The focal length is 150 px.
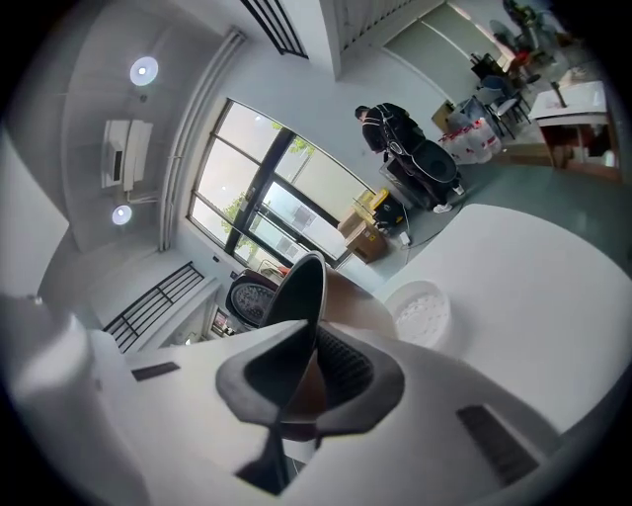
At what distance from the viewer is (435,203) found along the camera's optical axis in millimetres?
1544

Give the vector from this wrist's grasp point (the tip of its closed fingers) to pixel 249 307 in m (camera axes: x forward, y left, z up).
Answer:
(0.408, 0.248, -0.169)

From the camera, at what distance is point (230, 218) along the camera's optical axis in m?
3.515

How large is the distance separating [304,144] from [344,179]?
3.375 feet

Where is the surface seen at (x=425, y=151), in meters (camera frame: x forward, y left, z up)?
(1.047, -1.002, 0.904)

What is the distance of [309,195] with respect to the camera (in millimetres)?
2936

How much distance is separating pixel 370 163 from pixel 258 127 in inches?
93.88

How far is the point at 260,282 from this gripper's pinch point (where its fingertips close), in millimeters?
371

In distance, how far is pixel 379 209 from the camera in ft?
7.248

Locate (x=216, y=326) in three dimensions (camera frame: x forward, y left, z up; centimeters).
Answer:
(551.5, 449.6, -347.8)

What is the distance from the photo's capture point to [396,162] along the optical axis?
1.499m

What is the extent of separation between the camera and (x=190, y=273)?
3.857 metres

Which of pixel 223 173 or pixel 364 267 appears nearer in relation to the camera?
pixel 364 267

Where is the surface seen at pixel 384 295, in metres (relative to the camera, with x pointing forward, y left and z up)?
(0.522, -0.257, -0.173)

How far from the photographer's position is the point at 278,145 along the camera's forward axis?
8.465 feet

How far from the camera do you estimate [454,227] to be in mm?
387

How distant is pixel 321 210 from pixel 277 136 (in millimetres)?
1740

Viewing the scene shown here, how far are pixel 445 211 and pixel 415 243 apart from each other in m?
0.533

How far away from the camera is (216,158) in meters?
2.872

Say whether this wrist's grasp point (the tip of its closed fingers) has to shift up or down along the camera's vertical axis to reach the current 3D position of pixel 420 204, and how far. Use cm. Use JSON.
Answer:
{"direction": "up", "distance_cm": 66.1}

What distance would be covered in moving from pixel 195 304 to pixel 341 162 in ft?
16.147

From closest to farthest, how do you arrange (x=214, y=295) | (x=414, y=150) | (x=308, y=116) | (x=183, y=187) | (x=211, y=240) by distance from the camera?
(x=414, y=150) → (x=308, y=116) → (x=183, y=187) → (x=211, y=240) → (x=214, y=295)

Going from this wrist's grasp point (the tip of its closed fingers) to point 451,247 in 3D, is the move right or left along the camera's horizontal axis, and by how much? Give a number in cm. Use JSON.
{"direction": "right", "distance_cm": 41.7}

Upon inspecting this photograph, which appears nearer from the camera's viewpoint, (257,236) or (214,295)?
(257,236)

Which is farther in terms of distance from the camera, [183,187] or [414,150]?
[183,187]

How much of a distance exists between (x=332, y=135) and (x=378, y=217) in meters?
1.598

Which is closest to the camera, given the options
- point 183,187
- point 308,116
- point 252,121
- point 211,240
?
point 308,116
